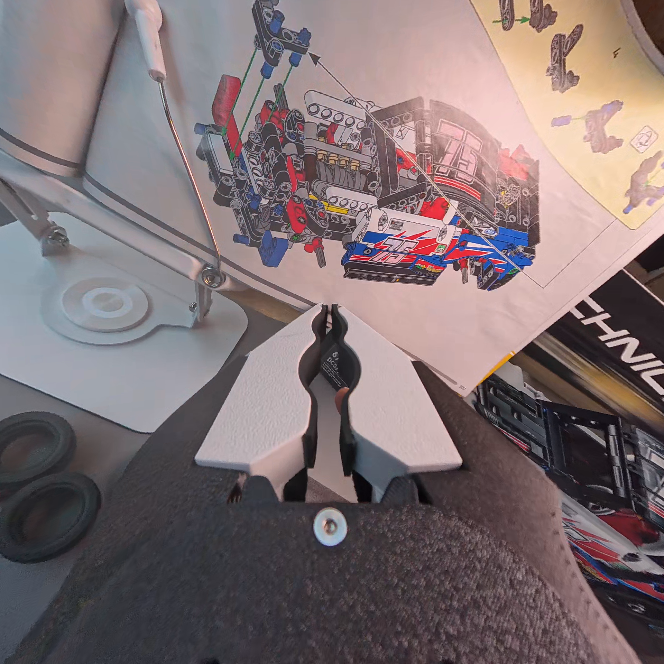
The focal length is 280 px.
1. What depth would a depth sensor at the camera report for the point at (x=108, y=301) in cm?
25.2 centimeters.
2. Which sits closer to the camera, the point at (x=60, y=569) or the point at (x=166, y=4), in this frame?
The point at (x=166, y=4).
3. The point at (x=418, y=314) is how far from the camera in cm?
17.4 centimeters.
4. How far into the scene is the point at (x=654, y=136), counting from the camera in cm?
14.0 centimeters.
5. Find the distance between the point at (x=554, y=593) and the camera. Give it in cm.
4.3 centimeters.
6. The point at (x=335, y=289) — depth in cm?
14.5 centimeters.
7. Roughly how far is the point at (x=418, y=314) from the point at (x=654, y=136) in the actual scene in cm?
14.2 centimeters.
